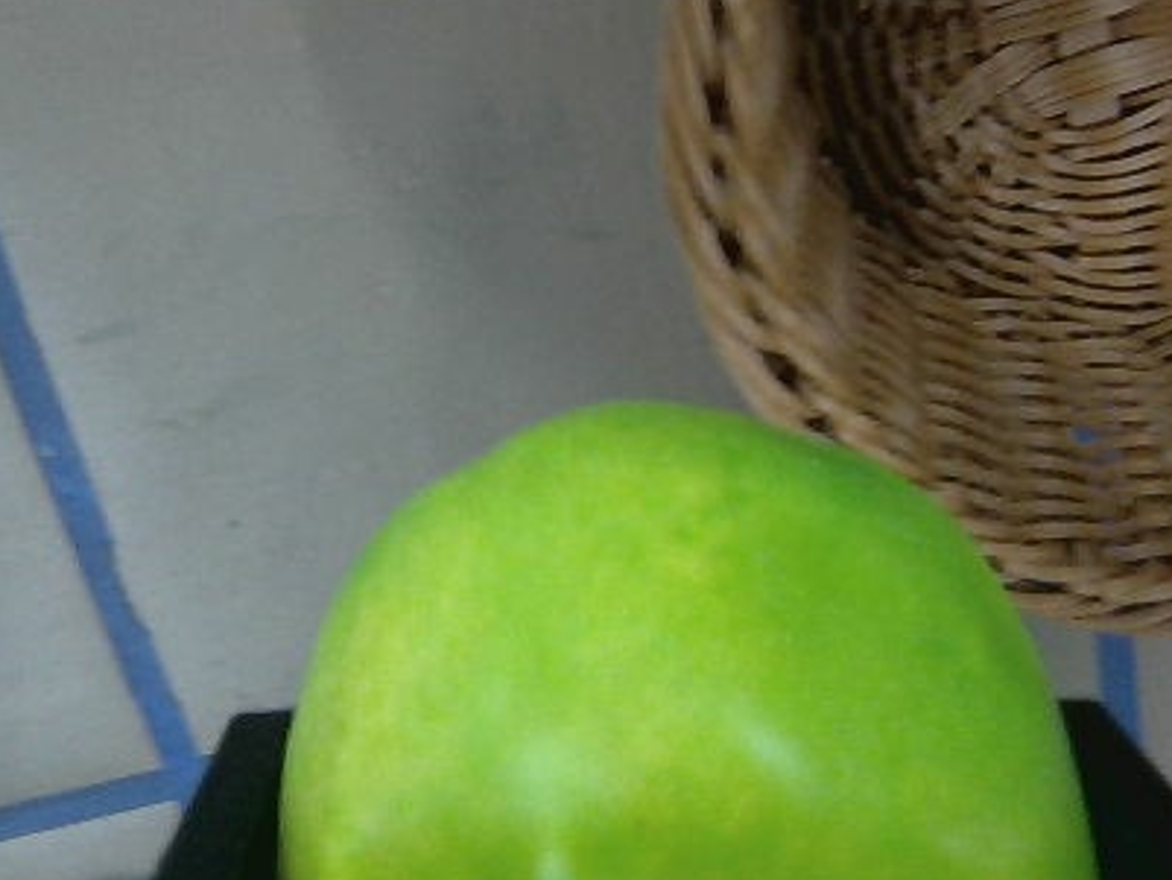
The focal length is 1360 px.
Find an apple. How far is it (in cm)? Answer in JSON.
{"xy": [673, 688], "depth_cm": 10.6}
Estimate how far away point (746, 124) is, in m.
0.23
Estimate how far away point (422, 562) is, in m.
0.13
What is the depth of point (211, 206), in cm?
29.4
